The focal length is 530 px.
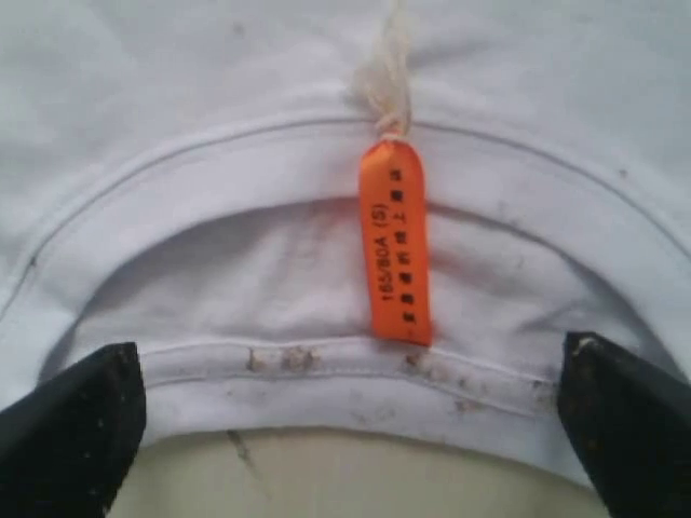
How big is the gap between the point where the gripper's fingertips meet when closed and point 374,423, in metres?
0.026

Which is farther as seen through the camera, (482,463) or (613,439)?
(482,463)

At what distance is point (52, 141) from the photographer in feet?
0.424

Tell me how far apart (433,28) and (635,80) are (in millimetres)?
45

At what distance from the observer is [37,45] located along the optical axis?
0.411 ft

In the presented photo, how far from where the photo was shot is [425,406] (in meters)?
0.136

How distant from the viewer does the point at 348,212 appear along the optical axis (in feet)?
0.412

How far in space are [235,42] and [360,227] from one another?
2.01 inches

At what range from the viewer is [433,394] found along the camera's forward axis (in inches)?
5.30

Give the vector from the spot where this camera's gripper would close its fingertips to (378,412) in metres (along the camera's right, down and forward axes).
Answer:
(0.007, 0.014, 0.017)

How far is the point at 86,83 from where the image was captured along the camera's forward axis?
0.126 metres

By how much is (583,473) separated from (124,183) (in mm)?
135

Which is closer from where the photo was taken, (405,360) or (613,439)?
(613,439)

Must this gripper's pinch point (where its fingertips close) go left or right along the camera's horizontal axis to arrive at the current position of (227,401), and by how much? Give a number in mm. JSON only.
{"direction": "left", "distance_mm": 32}

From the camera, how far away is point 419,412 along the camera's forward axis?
0.447ft

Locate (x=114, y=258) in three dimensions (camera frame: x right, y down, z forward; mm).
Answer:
(-55, 6, 129)

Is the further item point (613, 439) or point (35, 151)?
point (35, 151)

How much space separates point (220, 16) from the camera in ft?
0.397

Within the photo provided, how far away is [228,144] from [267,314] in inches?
1.69

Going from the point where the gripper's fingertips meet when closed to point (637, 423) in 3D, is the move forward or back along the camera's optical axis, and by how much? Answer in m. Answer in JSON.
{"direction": "back", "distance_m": 0.028}

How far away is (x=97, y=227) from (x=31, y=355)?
0.039m

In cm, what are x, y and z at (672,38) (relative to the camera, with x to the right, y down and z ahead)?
(7.0, -4.2, 11.5)

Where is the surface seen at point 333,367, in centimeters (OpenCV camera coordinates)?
(-0.3, 3.4, 13.5)

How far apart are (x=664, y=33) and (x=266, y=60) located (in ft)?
0.285

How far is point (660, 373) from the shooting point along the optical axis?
0.095 m
